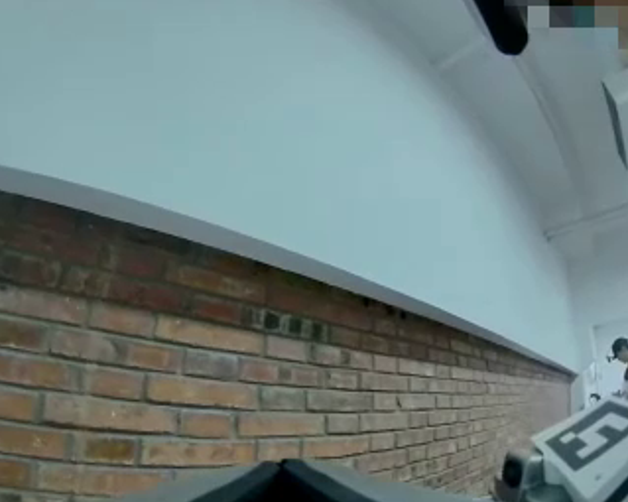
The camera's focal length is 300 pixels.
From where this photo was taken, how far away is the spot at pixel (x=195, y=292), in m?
~0.576 m

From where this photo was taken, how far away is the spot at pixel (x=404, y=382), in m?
~0.890 m

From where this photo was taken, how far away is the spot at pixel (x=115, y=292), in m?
~0.476 m

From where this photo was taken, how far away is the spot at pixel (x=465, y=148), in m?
~1.621 m

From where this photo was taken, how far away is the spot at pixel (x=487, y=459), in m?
~1.144 m

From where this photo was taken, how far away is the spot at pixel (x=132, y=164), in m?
~0.437 m

